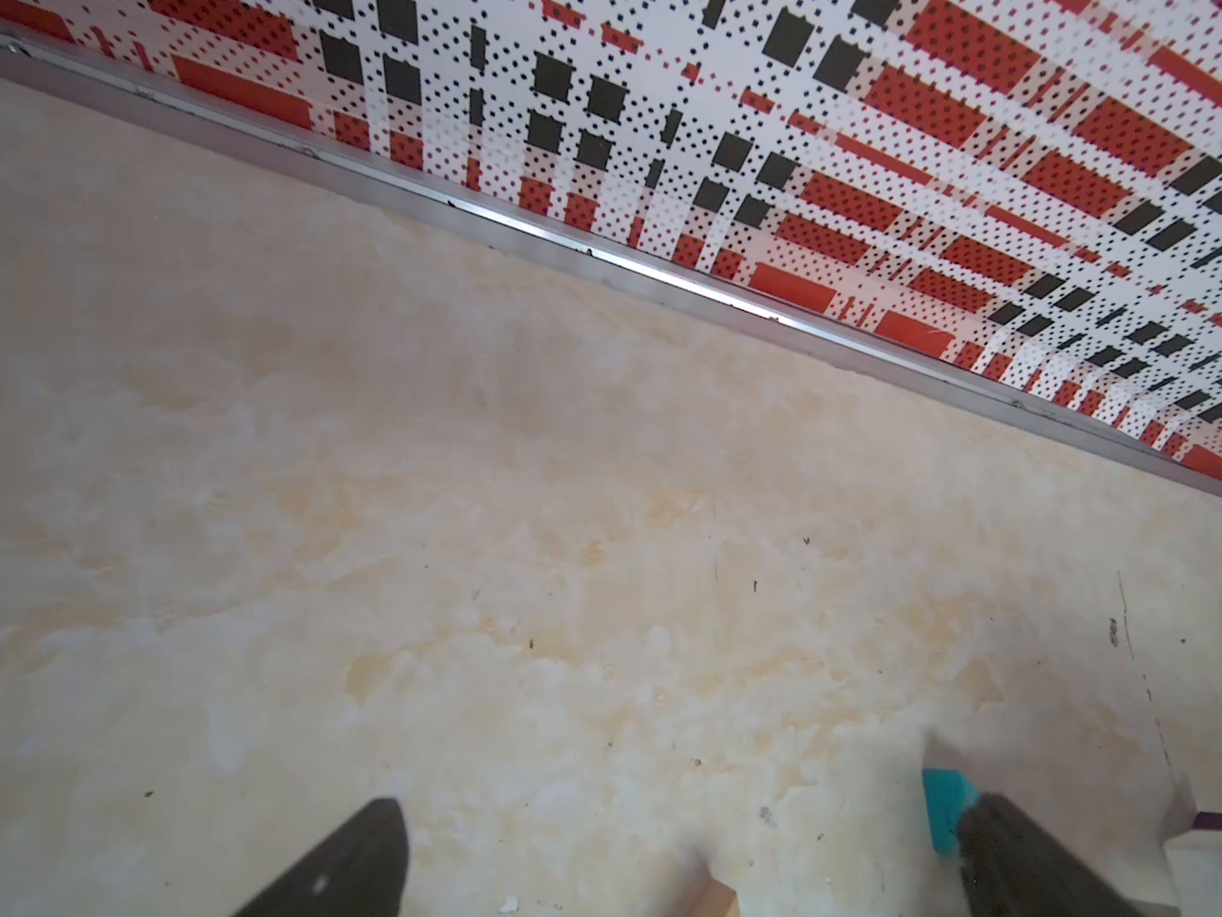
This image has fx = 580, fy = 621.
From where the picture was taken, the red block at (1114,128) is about 32.1 cm away.
